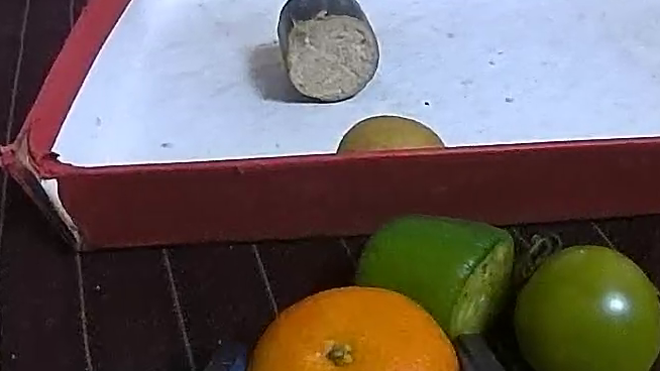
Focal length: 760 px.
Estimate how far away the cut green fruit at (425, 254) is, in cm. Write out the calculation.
Real span ≈ 3.2 cm
Edges: (381, 229), (504, 300)
Span in the image = √((504 − 381)² + (300 − 229)²) = 142 px
Distance from the camera = focal length × real span / span in the image = 760 × 3.2 / 142 = 17.1 cm
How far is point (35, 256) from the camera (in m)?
0.201
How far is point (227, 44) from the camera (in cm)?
30.1
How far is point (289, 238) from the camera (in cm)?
20.6
